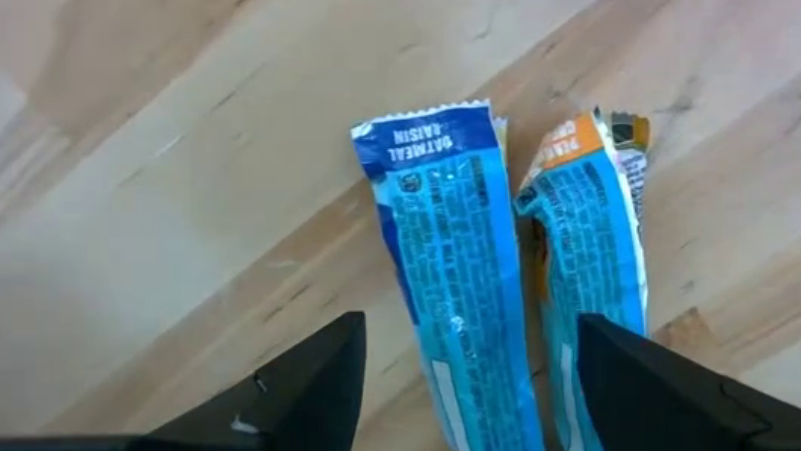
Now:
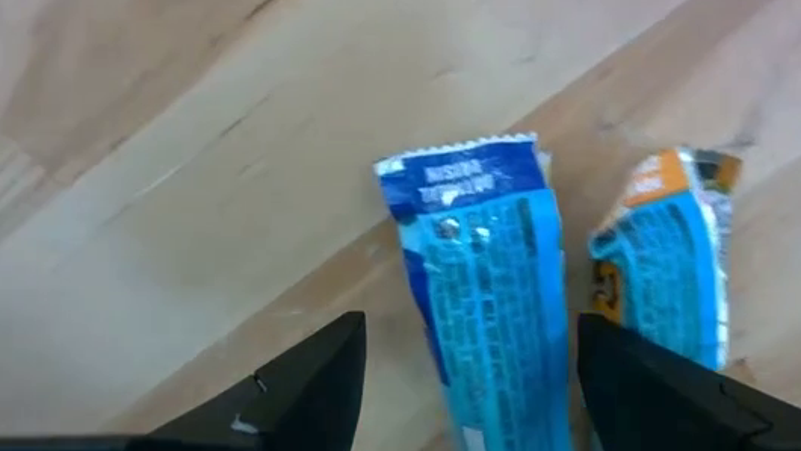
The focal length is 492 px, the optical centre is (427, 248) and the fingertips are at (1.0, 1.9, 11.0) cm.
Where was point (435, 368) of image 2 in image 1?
[407, 307]
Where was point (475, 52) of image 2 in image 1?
[435, 30]
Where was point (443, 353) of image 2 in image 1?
[412, 293]
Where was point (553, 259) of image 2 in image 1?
[503, 208]
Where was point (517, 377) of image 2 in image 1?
[476, 313]
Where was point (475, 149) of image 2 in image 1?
[436, 114]
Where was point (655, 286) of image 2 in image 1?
[573, 235]
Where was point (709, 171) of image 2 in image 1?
[626, 132]
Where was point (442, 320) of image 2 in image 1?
[409, 263]
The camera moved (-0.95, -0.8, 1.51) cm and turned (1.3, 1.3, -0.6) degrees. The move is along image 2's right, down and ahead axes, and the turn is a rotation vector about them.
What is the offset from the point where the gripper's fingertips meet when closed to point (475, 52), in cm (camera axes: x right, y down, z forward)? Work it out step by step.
Same point in image 1: (435, 30)
Lens distortion: small
Without the rotation = (435, 30) rotated by (-1.3, -1.3, 0.6) degrees = (426, 43)
Parallax in x = 426 - 475 = -49 px
Pixels from centre = 426 - 427 = -1 px
Depth = (focal length · move right - pixels from centre · move ahead) / parallax = (492 · (-0.95) - (-1) · 1.51) / (-49) = (-467.4 - (-1.51)) / (-49) = -465.89 / (-49) = 9.5 cm
Right of the camera = (x - centre x) · depth / focal length = (475 - 427) · 9.5 / 492 = 0.9 cm
Down from the camera = (y - centre y) · depth / focal length = (52 - 248) · 9.5 / 492 = -3.8 cm
From the fingertips = (right, down, depth) - fingertips = (0.9, -3.8, 9.5) - (1.0, 1.9, 11.0) = (-0.1, -5.7, -1.5) cm
Between the fingers? no
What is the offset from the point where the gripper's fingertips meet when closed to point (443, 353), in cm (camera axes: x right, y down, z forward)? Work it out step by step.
Same point in image 1: (412, 293)
Lens distortion: small
Without the rotation = (412, 293) rotated by (-1.3, -1.3, 0.6) degrees = (400, 304)
Parallax in y = 304 - 353 = -49 px
Pixels from centre = 304 - 248 = 56 px
Depth = (focal length · move down - pixels from centre · move ahead) / parallax = (492 · (-0.8) - 56 · 1.51) / (-49) = (-393.6 - 84.56) / (-49) = -478.16 / (-49) = 9.8 cm
Right of the camera = (x - centre x) · depth / focal length = (443 - 427) · 9.8 / 492 = 0.3 cm
Down from the camera = (y - centre y) · depth / focal length = (353 - 248) · 9.8 / 492 = 2.1 cm
From the fingertips = (right, down, depth) - fingertips = (0.3, 2.1, 9.8) - (1.0, 1.9, 11.0) = (-0.7, 0.2, -1.2) cm
Between the fingers? yes
